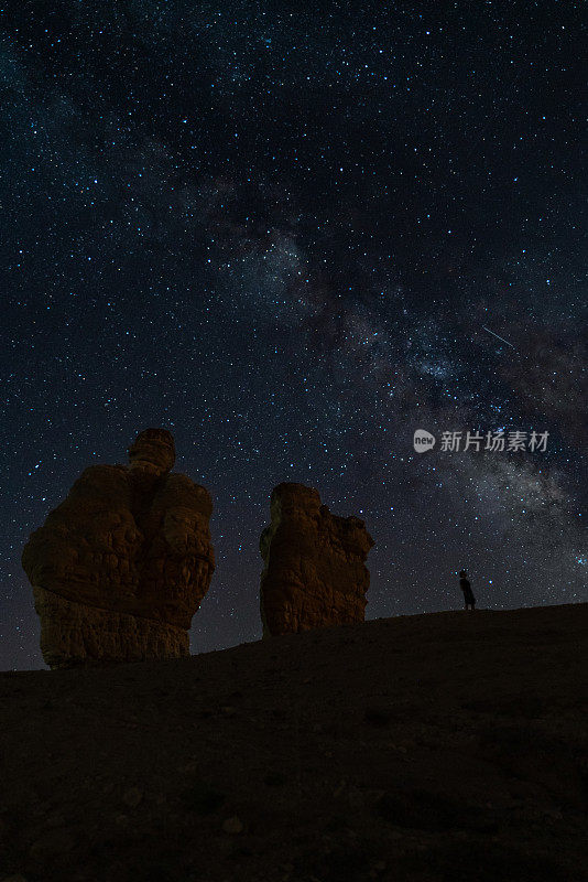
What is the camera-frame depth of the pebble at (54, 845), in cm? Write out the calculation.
Opposite edges: (30, 847), (73, 842)
Actual span across the view ≈ 34.8 cm
Span in pixels = √((73 - 30)² + (847 - 842)²) = 43 px
Focal length ≈ 530 px
Distance = focal length × actual span / span in pixels = 530 × 34.8 / 43 = 428.9 cm
